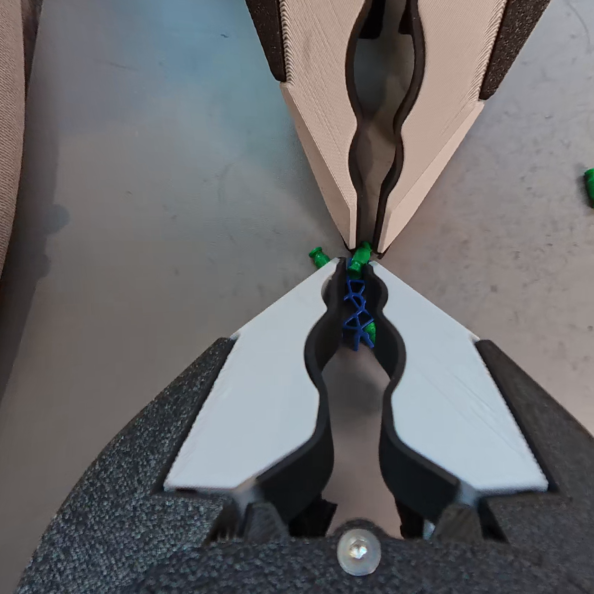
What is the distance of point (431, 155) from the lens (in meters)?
0.122

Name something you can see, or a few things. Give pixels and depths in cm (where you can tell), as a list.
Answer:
- blue snowflake connector [357, 312]
- tabletop [593, 344]: 14.4 cm

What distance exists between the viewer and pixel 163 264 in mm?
169

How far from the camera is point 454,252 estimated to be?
0.513 ft

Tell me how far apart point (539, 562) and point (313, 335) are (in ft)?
0.213

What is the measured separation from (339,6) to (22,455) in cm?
19.0

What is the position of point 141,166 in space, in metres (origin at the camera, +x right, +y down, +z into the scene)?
(-0.063, -0.054, 0.176)

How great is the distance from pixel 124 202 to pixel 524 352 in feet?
0.587

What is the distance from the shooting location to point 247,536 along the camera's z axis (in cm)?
5.8

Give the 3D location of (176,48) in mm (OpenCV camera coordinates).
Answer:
(-50, -109, 182)

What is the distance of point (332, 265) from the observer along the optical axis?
0.129m

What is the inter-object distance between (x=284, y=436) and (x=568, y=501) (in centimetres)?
5.0

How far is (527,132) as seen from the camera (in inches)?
6.30

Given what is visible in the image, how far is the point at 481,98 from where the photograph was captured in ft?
0.362

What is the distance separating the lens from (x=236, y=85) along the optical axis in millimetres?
177
